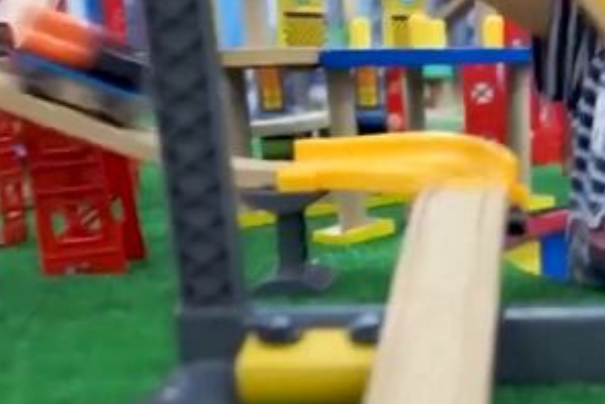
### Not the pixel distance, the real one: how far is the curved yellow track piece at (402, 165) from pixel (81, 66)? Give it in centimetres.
27.0

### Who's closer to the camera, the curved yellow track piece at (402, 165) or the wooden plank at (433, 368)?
wooden plank

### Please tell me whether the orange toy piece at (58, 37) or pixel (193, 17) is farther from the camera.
orange toy piece at (58, 37)

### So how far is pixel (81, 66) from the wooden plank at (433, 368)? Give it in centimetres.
45.7

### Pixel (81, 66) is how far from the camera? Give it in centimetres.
96.1

